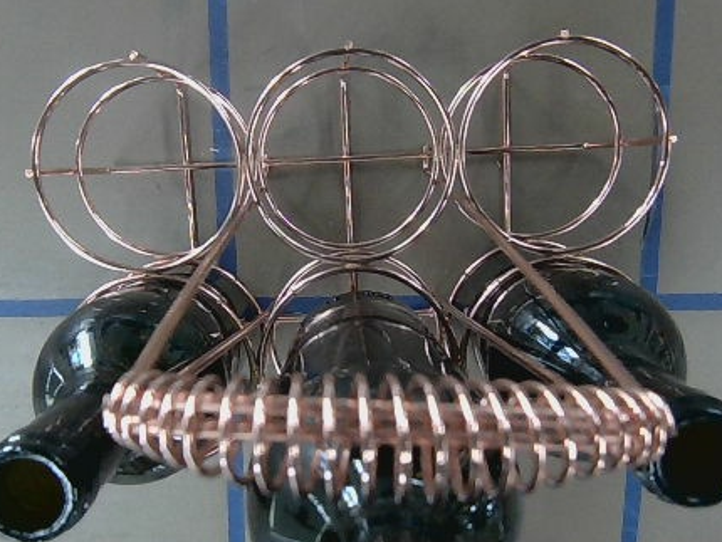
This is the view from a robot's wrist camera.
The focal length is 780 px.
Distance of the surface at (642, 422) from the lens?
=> roughly 12.6 centimetres
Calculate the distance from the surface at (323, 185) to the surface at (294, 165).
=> roughly 1.9 centimetres
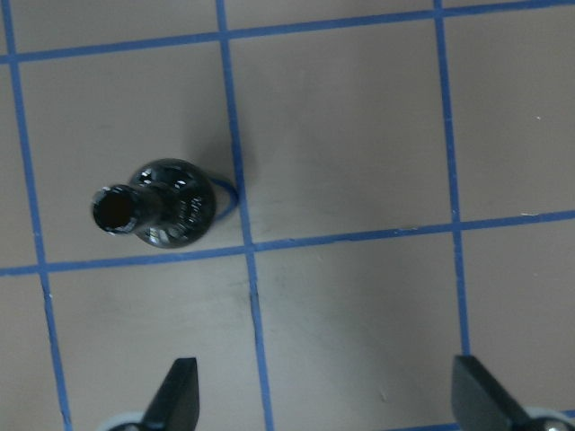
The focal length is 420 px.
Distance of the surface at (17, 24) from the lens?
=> roughly 46.2 centimetres
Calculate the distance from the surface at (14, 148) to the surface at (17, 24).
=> roughly 13.8 centimetres
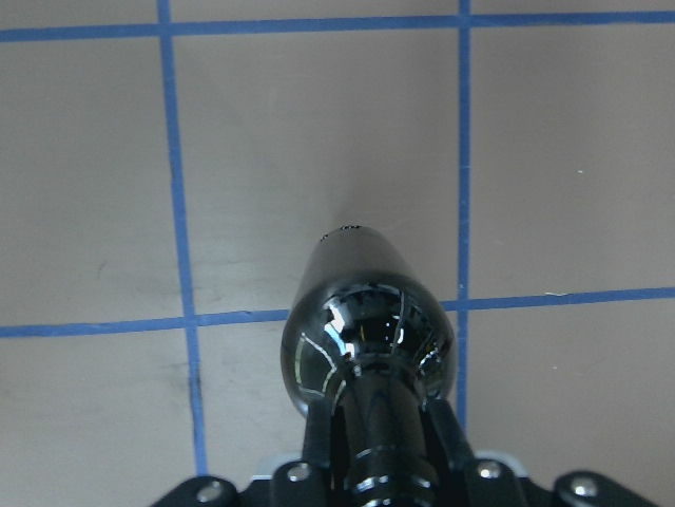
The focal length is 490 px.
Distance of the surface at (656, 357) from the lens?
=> roughly 45.7 centimetres
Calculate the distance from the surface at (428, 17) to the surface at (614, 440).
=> roughly 42.6 centimetres
